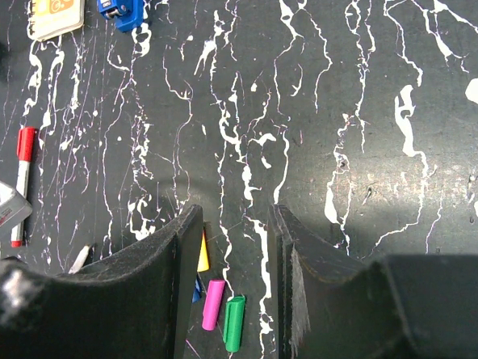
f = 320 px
the yellow cap at (205, 264) camera range (cm)	27.2
tool tip to the red cap at (26, 135) along axis (cm)	19.7
the yellow cap at (205, 264) lateral side	left
sideways offset of the red cap at (26, 135) from fingertips (cm)	left 25.8
